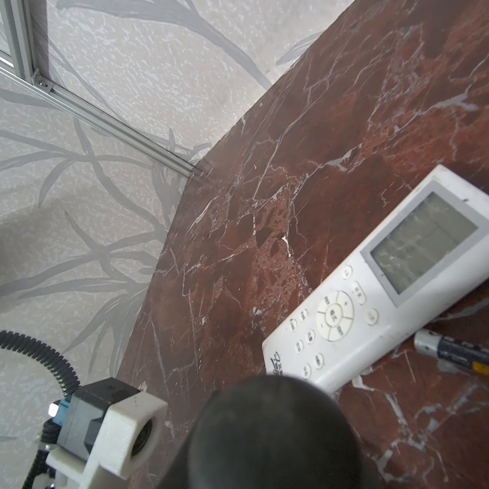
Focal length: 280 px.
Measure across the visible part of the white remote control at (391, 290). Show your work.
True size ≈ 5.1 cm
Edges: (352, 251), (425, 324)
Size in pixels = sqrt((425 - 352)^2 + (324 - 251)^2) = 103 px
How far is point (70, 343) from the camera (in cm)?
62.6
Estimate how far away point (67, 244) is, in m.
0.645
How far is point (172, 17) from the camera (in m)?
0.440
